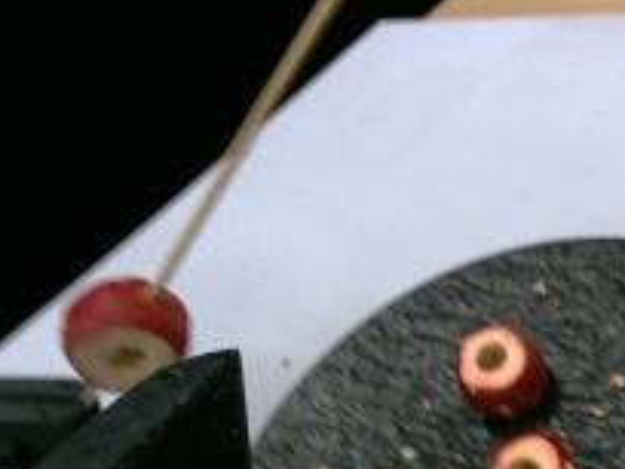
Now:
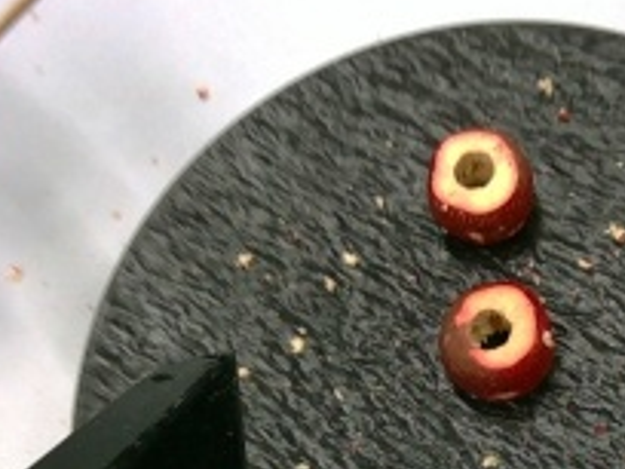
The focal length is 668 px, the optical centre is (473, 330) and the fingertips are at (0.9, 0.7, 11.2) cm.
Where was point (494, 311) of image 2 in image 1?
[524, 459]
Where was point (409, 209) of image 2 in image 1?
[451, 406]
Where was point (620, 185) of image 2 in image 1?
[615, 345]
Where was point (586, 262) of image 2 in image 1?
[600, 410]
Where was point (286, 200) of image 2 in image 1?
[353, 420]
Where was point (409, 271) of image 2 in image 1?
[458, 452]
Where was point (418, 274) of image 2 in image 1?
[465, 453]
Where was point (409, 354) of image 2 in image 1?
out of view
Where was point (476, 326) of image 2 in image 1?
out of view
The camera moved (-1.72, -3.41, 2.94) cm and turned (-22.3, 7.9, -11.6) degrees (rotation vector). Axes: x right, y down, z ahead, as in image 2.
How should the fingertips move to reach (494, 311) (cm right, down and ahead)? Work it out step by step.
In image 1: (524, 459)
Lens distortion: small
Corrected for the turn = (524, 459) rotated by (22.3, -7.9, 11.6) degrees = (431, 195)
Shift in y = 195 - 311 = -116 px
Pixels from centre = 195 - 330 = -135 px
Depth = (focal length * move down - pixels from centre * move ahead) / shift = (668 * (-3.41) - (-135) * 2.94) / (-116) = (-2277.88 - (-396.9)) / (-116) = -1880.98 / (-116) = 16.2 cm
Right of the camera = (x - centre x) * depth / focal length = (494 - 473) * 16.2 / 668 = 0.5 cm
Down from the camera = (y - centre y) * depth / focal length = (311 - 330) * 16.2 / 668 = -0.5 cm
Offset = (right, down, depth) - fingertips = (0.5, -0.5, 16.2) - (0.9, 0.7, 11.2) = (-0.4, -1.2, 5.0) cm
Between the fingers? no
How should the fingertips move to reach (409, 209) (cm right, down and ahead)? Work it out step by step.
In image 1: (451, 406)
Lens distortion: small
Corrected for the turn = (451, 406) rotated by (22.3, -7.9, 11.6) degrees = (367, 125)
Shift in y = 125 - 209 = -84 px
Pixels from centre = 125 - 330 = -205 px
Depth = (focal length * move down - pixels from centre * move ahead) / shift = (668 * (-3.41) - (-205) * 2.94) / (-84) = (-2277.88 - (-602.7)) / (-84) = -1675.18 / (-84) = 19.9 cm
Right of the camera = (x - centre x) * depth / focal length = (409 - 473) * 19.9 / 668 = -1.9 cm
Down from the camera = (y - centre y) * depth / focal length = (209 - 330) * 19.9 / 668 = -3.6 cm
Offset = (right, down, depth) - fingertips = (-1.9, -3.6, 19.9) - (0.9, 0.7, 11.2) = (-2.8, -4.3, 8.7) cm
Between the fingers? no
